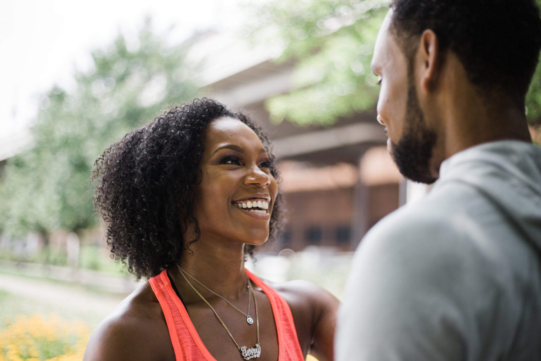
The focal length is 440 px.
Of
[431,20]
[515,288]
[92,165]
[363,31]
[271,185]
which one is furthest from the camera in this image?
[92,165]

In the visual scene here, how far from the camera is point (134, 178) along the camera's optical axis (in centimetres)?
220

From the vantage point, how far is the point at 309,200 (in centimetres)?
2777

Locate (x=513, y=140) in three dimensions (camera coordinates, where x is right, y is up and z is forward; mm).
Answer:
(534, 89, 961)

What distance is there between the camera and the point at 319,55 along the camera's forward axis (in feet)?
19.1

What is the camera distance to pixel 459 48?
3.25 feet

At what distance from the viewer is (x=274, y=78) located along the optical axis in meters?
12.5

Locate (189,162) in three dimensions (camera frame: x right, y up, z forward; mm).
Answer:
(-394, 88, 2127)

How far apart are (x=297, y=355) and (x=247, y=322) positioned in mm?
270

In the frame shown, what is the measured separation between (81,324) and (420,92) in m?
4.58

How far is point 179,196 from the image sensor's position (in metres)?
2.12

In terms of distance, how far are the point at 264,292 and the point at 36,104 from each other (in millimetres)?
7931

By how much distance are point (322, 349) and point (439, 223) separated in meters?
1.64

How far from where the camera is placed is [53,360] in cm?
315

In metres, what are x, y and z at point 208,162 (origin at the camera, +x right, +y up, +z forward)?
(-0.30, 0.09, 2.11)

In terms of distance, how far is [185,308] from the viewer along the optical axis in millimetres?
1888

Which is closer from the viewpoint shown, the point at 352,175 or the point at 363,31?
the point at 363,31

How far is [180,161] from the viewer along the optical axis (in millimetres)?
2113

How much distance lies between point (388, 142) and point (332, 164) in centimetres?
2419

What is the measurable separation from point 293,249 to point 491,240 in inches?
1117

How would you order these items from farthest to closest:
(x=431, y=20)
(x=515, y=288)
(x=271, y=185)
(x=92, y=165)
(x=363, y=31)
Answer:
(x=92, y=165) > (x=363, y=31) > (x=271, y=185) > (x=431, y=20) > (x=515, y=288)

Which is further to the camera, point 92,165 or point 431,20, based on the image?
point 92,165

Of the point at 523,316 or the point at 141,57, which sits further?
the point at 141,57
